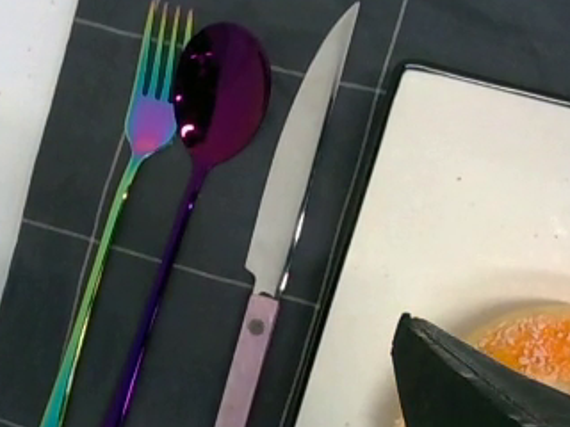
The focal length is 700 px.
- camera depth of the surface at (54, 342): 29.1 cm
- camera depth of the surface at (426, 394): 13.2 cm
- camera depth of the surface at (139, 36): 29.2 cm
- camera depth of the surface at (319, 219): 27.8 cm
- camera depth of the surface at (50, 301): 29.3 cm
- camera depth of the surface at (104, 11): 29.6 cm
- the surface at (236, 417) z-depth: 27.4 cm
